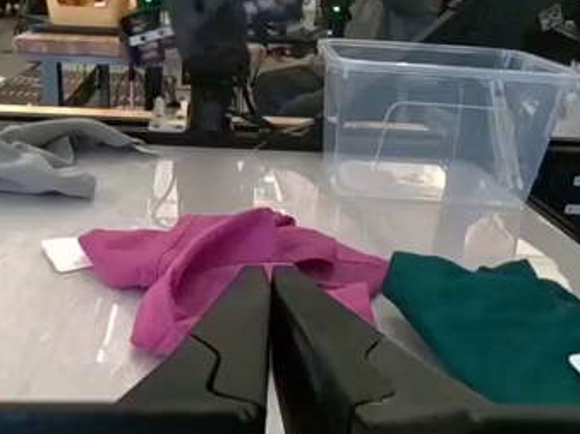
Which half of the picture would contain the part of the dark green towel at (501, 323), right or left, after a flip that keeps the left and right edges where they are? Answer: Right.
To centre the pink towel at (181, 261) in the photo, should the pink towel at (181, 261) be slid right or left, as seen from the camera? Answer: Right.
